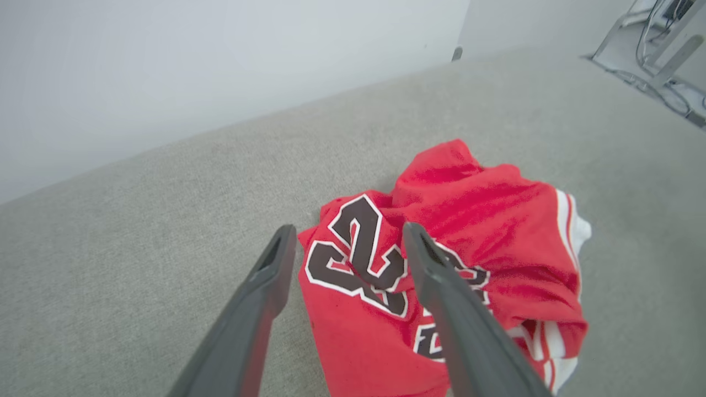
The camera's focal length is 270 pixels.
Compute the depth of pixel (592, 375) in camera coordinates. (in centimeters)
The depth is 20 centimeters.
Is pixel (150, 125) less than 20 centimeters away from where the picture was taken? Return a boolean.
false
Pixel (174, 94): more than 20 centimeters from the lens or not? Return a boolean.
true
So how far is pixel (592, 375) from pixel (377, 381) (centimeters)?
Looks like 18 centimeters.
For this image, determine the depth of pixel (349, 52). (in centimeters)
I'd say 55 centimeters.
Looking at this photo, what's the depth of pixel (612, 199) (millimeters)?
Its depth is about 289 millimeters.
